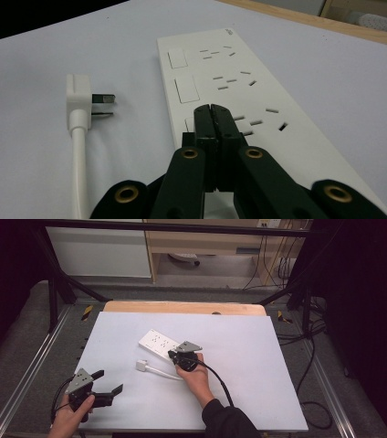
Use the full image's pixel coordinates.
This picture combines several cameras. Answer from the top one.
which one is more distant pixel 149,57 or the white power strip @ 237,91 Pixel 149,57
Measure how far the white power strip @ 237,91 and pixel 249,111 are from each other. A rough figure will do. Approx. 21 millimetres
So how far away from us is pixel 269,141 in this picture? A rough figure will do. Approx. 111 millimetres
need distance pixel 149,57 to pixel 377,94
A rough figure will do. Approx. 224 millimetres
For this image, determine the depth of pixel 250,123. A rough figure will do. Approx. 123 millimetres
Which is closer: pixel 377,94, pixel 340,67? Pixel 377,94
